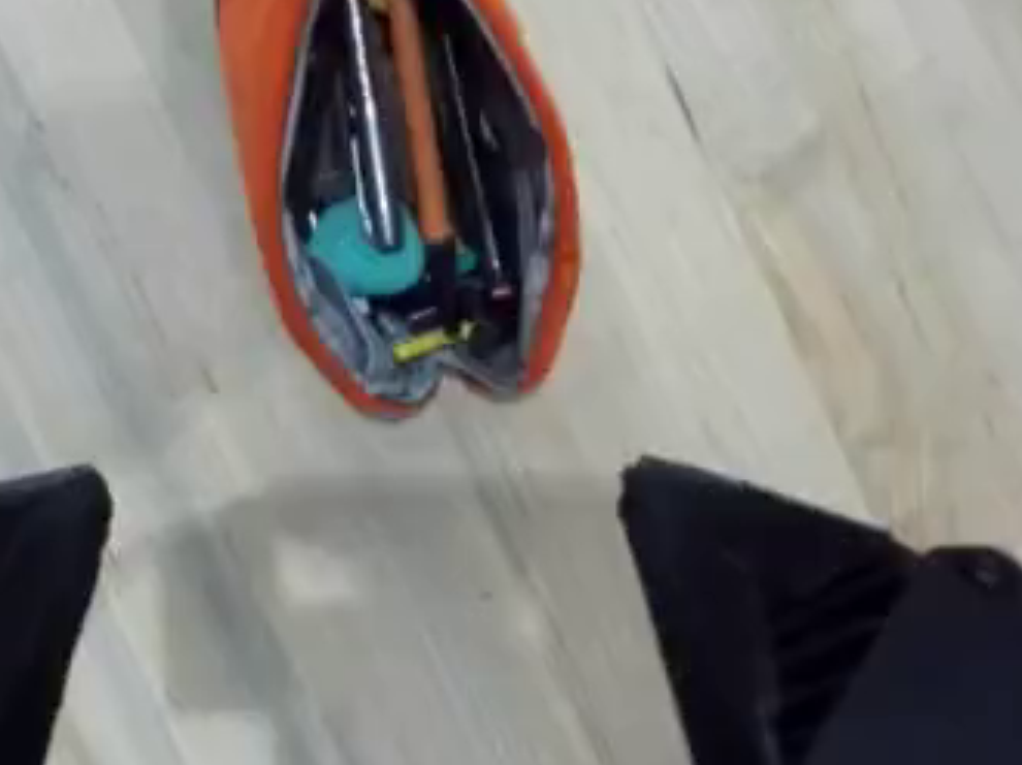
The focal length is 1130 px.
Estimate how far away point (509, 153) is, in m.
0.361
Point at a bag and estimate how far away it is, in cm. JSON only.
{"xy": [394, 116], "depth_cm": 39.9}
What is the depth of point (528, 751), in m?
0.438
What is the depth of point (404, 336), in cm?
41.6
